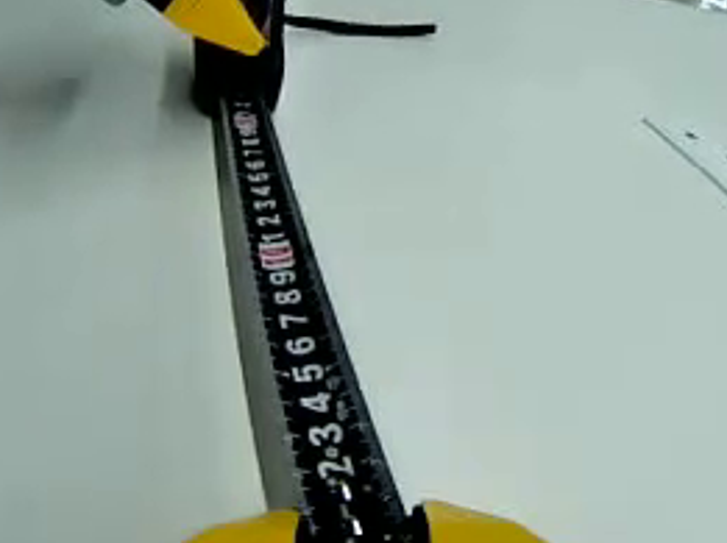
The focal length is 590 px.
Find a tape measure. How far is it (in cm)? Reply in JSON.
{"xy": [324, 469], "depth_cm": 12.5}
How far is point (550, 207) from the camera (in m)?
0.26
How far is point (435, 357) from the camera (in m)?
0.18
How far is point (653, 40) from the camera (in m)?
0.56
